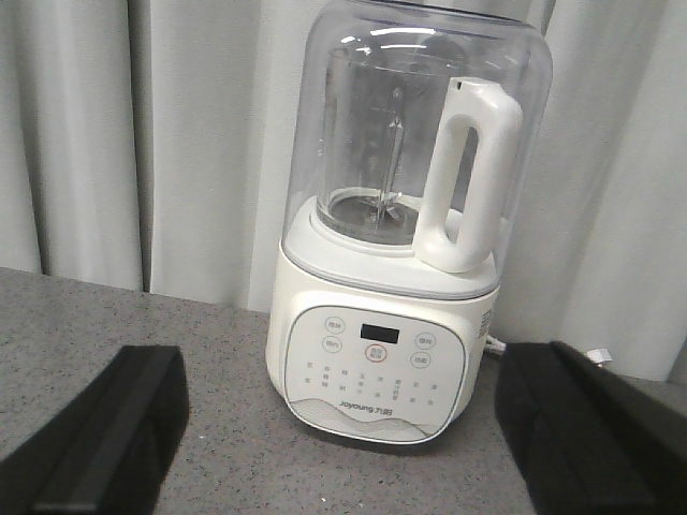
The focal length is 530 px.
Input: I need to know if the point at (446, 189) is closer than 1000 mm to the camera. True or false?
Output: true
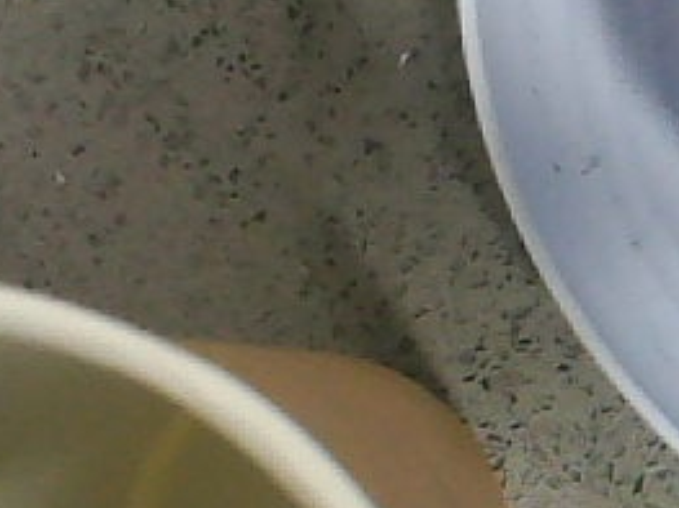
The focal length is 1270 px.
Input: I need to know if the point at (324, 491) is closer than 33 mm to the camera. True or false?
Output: false
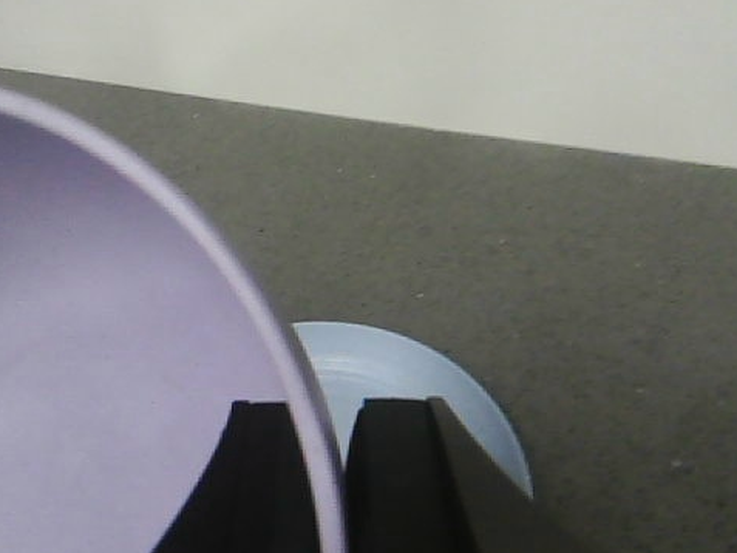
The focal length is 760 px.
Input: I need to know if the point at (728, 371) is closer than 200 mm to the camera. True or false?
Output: false
